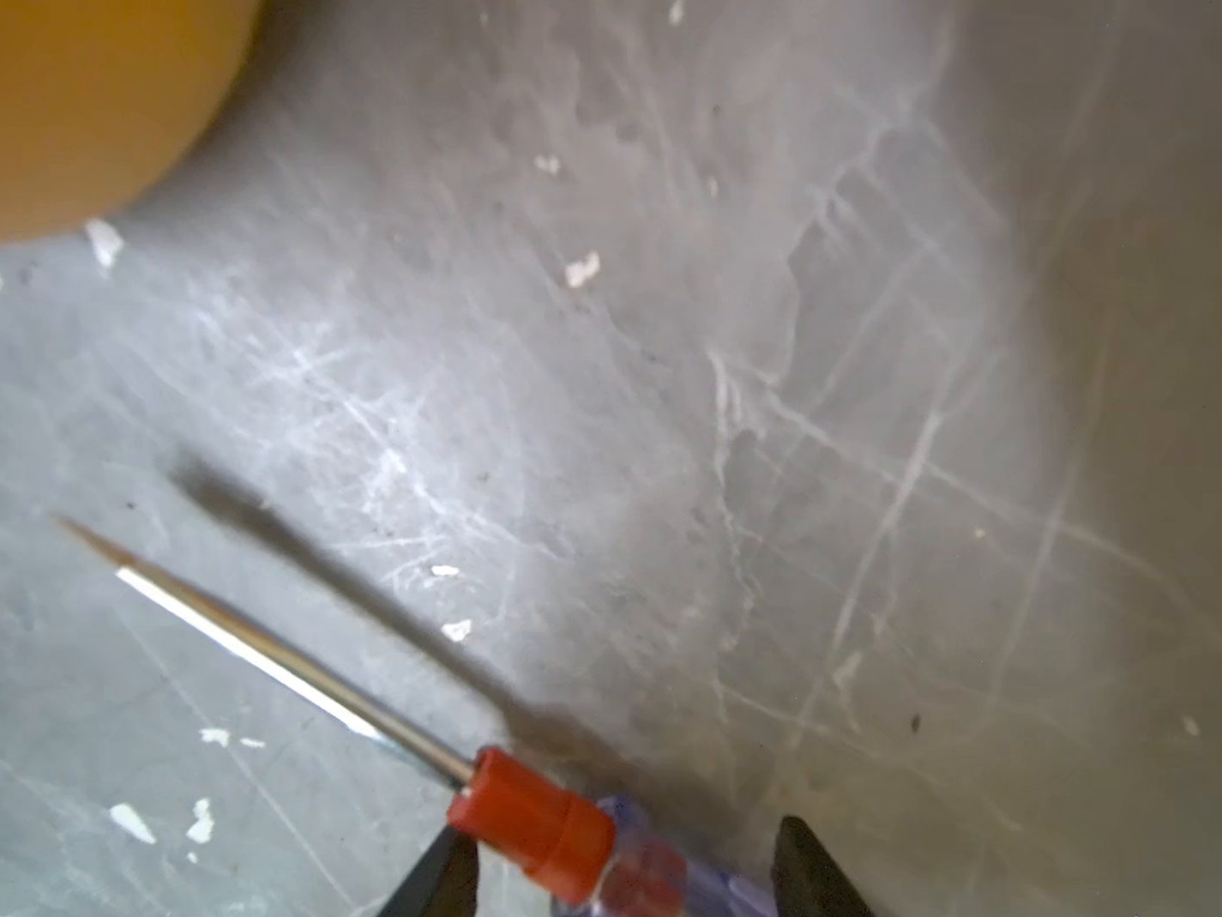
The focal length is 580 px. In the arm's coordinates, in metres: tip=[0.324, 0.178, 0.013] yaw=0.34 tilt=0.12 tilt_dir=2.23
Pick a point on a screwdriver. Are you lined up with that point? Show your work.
Screwdriver: pixel (641, 898)
Spot straight below the gripper: (606, 845)
Error right in the picture ≈ 0.005 m
Error up in the picture ≈ -0.001 m
Picture right, in the arm's axes = (cos(yaw), sin(yaw)) = (cos(0.34), sin(0.34)) = (0.943, 0.333)
Picture up, in the arm's axes = (-sin(yaw), cos(yaw)) = (-0.333, 0.943)
Move = error right × picture right + error up × picture up = 0.005 × (0.943, 0.333) + (-0.001) × (-0.333, 0.943) = (0.005, 0.001) m
New position = tip + move = (0.324, 0.178) + (0.005, 0.001) = (0.329, 0.179) m
Length of the move = √(0.005² + 0.001²) = 0.005 m
Lined up (within 0.02 m)? 0.005 < 0.02, so yes
